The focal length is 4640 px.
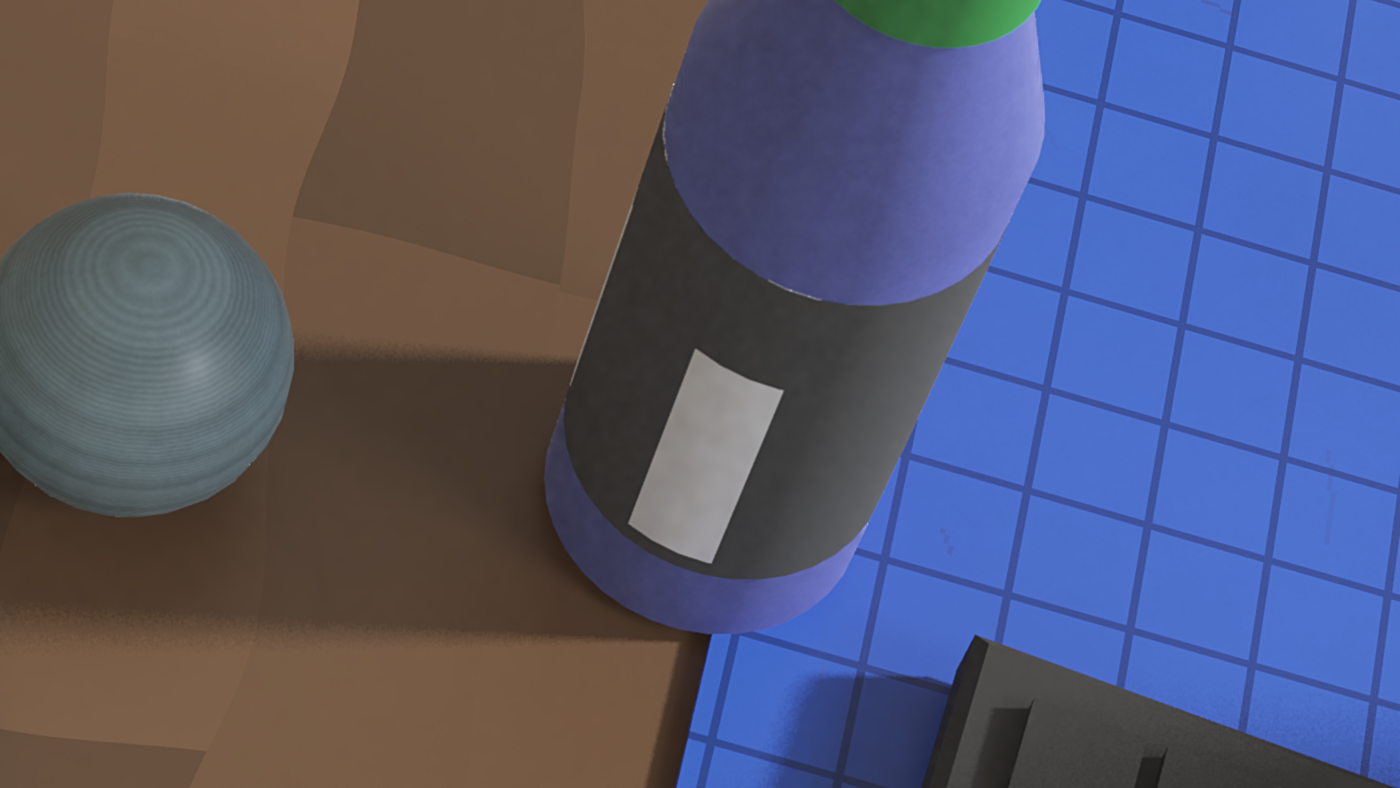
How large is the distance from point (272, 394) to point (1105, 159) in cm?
14.8

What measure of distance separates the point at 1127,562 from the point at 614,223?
0.291ft

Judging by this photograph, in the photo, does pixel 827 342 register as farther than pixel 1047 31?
No

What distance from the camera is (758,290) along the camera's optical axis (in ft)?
1.859

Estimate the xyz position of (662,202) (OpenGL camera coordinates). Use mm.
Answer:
(-5, 24, -574)

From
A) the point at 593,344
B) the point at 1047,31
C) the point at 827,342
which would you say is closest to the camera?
the point at 827,342

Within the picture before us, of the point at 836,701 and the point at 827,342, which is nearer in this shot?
the point at 827,342

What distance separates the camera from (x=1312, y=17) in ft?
2.345

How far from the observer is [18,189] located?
2.134 ft

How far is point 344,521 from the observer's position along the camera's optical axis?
0.633 metres

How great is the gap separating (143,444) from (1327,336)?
0.185 metres

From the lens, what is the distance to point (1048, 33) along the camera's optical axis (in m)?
0.702

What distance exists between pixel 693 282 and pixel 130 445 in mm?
79

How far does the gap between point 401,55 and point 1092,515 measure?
12.1 centimetres

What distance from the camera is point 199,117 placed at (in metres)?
0.664

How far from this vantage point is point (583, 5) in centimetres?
68.9

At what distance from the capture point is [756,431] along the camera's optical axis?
0.590 metres

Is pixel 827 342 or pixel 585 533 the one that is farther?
pixel 585 533

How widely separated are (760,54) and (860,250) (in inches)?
1.06

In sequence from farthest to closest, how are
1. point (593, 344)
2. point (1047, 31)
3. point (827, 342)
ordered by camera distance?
point (1047, 31), point (593, 344), point (827, 342)

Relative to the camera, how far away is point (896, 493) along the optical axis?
0.651m

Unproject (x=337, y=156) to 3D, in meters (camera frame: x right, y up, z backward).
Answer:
(-0.052, 0.034, -0.665)

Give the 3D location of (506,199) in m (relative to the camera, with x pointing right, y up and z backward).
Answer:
(-0.028, 0.028, -0.667)
